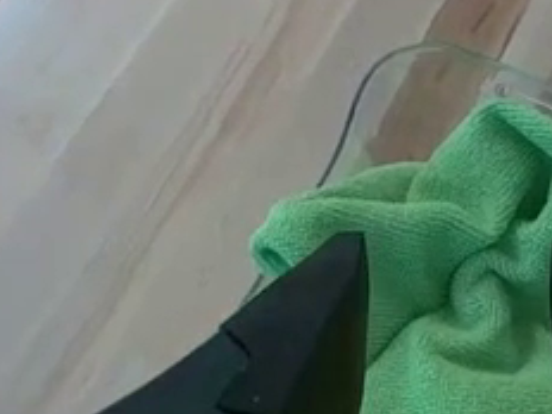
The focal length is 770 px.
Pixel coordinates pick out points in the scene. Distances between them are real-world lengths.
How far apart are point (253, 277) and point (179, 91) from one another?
0.111 m

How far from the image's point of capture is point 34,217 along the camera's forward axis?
40.5cm

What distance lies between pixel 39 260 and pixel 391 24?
21.8cm

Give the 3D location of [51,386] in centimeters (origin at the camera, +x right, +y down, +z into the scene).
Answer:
(-9.9, 8.0, 37.6)

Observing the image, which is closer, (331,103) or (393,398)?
(393,398)

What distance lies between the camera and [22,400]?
375mm

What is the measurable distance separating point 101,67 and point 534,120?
248 mm

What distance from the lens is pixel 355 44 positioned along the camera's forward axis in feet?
1.370

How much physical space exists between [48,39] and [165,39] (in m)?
0.064

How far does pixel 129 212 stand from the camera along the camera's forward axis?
40.0 cm

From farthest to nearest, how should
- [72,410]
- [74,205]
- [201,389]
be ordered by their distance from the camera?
[74,205]
[72,410]
[201,389]

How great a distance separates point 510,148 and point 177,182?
18.2 cm

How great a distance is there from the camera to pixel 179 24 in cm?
43.4

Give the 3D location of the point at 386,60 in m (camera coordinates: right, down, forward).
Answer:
(0.061, -0.080, 0.412)

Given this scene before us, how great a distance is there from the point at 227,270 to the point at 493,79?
171 millimetres

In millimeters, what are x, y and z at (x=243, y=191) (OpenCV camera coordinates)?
(-15, -8, 396)

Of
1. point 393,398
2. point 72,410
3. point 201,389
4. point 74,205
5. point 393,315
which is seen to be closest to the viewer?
point 201,389

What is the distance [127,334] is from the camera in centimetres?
38.0

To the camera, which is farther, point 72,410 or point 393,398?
point 72,410

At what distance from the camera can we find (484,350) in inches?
10.31

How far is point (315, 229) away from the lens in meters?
0.272

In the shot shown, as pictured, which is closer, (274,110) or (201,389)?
(201,389)

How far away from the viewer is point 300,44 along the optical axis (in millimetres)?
421
